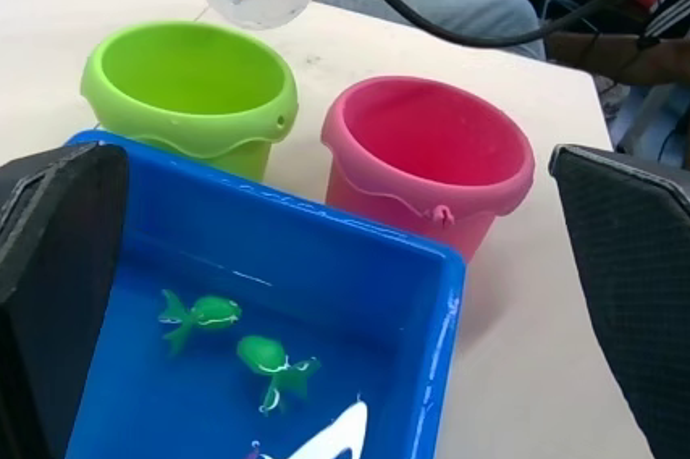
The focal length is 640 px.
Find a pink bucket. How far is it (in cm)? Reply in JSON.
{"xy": [430, 162], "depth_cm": 37.8}
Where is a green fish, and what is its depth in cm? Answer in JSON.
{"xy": [212, 312], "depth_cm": 29.9}
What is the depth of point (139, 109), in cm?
29.6
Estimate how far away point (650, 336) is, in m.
0.075
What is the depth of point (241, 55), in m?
0.364
